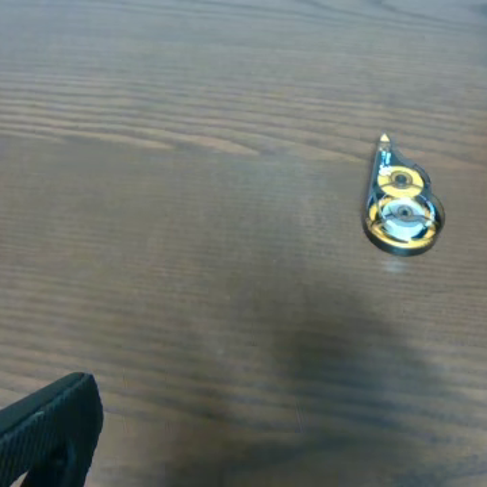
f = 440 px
Across, is the tape roller bigger than 20 mm? Write 1 for yes and 0 for no.
=> 1
